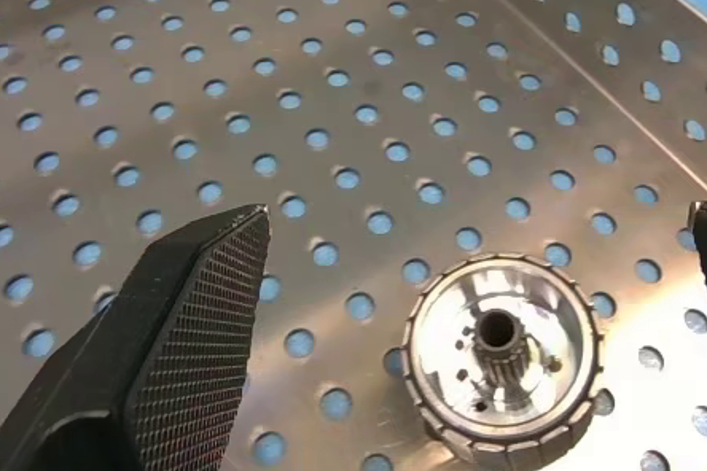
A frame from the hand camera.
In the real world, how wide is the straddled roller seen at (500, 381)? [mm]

Probably around 43 millimeters.

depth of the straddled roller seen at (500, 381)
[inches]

Roughly 5.4 inches from the viewpoint.

